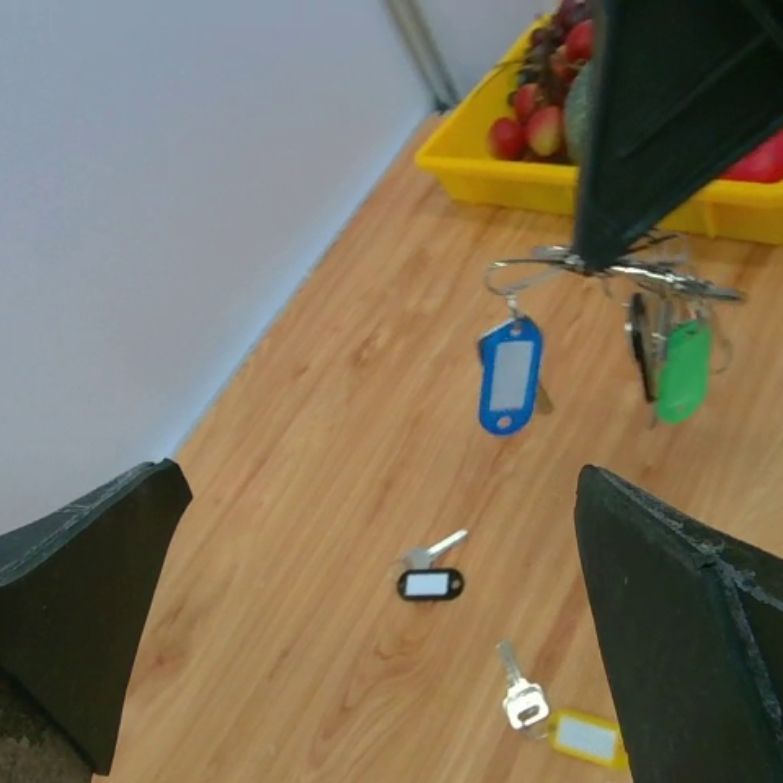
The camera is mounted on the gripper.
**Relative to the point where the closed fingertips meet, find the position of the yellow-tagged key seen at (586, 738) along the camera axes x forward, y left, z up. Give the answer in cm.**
(22.1, -11.2, -16.2)

